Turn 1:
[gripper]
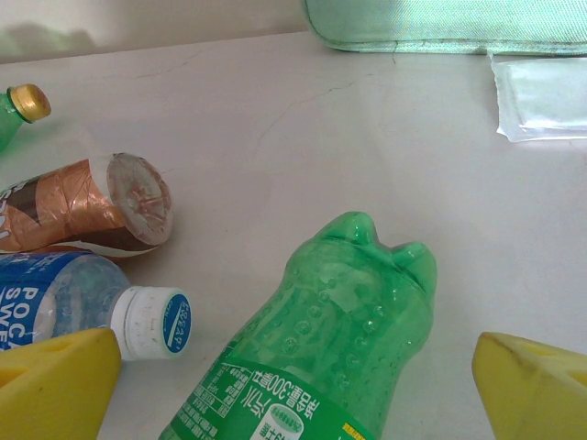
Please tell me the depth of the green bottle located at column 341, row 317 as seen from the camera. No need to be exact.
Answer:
Around 12 cm.
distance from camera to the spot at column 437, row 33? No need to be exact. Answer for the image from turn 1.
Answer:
Around 29 cm.
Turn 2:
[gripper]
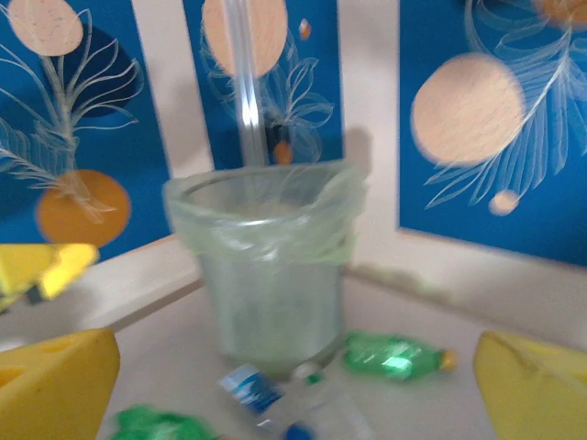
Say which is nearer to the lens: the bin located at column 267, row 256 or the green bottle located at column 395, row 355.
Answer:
The bin.
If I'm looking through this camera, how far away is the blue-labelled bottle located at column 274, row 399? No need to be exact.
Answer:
Around 46 cm.
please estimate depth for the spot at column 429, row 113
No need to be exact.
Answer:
Around 62 cm.
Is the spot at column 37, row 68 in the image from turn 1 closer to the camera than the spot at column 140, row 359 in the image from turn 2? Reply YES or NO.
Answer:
YES.
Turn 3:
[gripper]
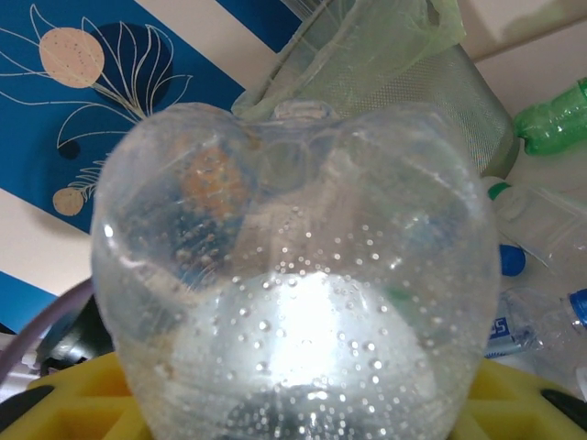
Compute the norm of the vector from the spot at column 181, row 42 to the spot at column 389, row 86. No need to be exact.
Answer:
Around 51 cm.
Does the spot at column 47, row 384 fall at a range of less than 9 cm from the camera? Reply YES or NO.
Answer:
YES.
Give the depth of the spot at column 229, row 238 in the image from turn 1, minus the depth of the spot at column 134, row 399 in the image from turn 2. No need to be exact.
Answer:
-33 cm.
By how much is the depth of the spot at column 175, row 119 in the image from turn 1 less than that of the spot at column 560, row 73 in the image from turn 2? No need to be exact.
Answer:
16 cm.
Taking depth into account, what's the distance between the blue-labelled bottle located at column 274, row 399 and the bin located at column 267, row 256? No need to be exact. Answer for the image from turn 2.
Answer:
Around 18 cm.
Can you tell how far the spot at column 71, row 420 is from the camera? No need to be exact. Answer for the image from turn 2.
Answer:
Around 8 cm.
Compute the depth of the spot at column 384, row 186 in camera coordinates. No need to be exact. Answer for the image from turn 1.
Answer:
Around 23 cm.
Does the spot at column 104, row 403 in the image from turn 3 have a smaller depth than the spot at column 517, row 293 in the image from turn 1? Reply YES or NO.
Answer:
YES.
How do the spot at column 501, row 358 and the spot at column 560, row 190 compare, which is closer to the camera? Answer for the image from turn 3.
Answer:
The spot at column 501, row 358.
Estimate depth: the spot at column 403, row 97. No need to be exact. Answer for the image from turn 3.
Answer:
Around 37 cm.
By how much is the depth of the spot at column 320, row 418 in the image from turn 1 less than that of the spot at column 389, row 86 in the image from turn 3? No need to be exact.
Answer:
26 cm.
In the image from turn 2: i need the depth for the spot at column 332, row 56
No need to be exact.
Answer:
Around 71 cm.
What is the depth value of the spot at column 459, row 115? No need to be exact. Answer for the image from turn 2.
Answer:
Around 58 cm.
